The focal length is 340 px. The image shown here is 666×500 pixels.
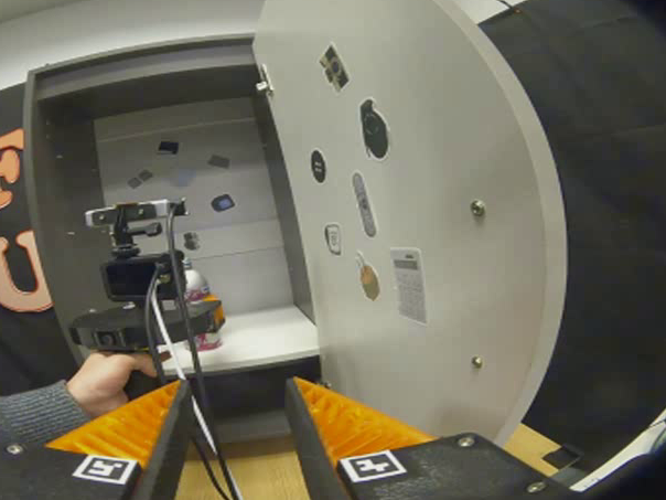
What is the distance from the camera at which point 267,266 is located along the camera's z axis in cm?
89.2

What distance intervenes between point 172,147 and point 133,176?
5.22 inches

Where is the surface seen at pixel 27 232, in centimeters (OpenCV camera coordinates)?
(-89.4, -7.9, 68.0)

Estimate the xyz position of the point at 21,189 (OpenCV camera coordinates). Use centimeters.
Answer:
(-90.5, -23.7, 65.3)

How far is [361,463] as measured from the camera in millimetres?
74

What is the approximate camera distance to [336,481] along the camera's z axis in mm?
71

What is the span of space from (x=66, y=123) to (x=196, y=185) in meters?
0.395

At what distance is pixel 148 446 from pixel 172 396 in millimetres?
42

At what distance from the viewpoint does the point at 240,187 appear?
0.847 m

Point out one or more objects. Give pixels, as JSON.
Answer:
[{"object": "cabinet door", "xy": [408, 195]}]

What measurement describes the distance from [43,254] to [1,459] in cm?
49.6

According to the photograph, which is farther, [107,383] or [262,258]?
[262,258]

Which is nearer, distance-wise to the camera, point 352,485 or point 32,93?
point 352,485

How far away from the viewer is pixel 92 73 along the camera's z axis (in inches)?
14.55

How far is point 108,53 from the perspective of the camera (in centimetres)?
36.2

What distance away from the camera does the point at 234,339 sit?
641 millimetres

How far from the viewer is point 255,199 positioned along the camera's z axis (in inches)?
34.09

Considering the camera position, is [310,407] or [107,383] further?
[107,383]
